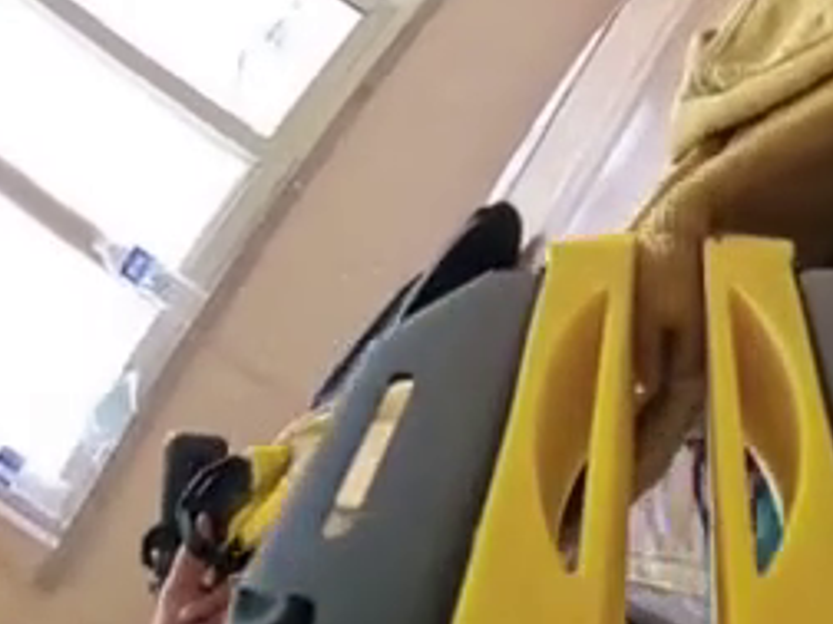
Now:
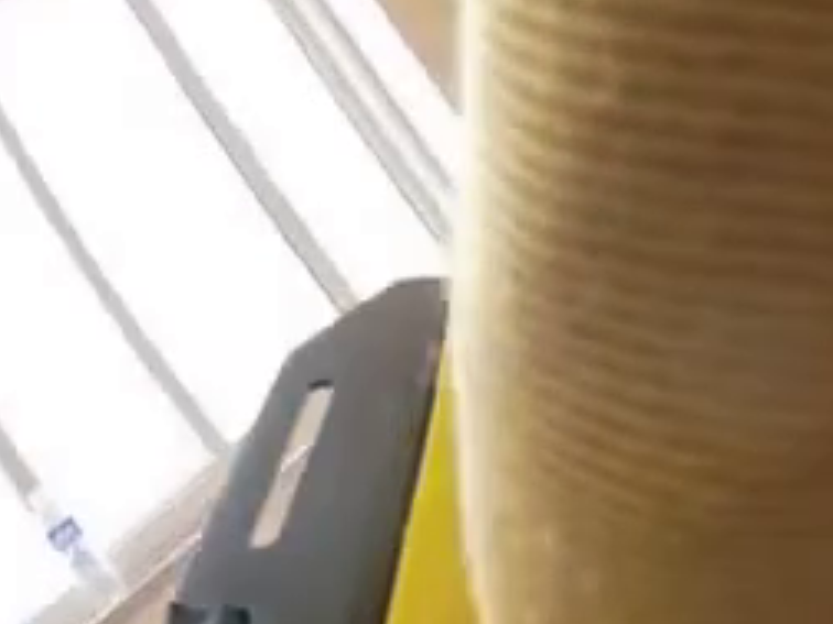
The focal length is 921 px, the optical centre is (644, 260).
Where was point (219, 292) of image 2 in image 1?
[214, 9]
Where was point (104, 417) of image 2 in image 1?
[140, 157]
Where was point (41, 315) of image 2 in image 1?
[53, 86]
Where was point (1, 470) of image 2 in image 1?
[62, 238]
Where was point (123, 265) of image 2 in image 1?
[116, 15]
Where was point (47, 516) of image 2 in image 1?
[116, 257]
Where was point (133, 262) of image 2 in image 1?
[124, 9]
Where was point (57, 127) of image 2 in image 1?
out of view
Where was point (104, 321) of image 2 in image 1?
[113, 71]
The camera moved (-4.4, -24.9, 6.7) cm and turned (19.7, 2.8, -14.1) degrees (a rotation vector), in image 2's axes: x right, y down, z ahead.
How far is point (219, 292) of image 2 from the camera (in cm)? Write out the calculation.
In image 1: (214, 9)
Lens distortion: too large to triangulate
Depth ~ 242.6 cm
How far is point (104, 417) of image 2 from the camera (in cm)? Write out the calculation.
In image 1: (140, 157)
Lens distortion: too large to triangulate
Depth ~ 211.7 cm
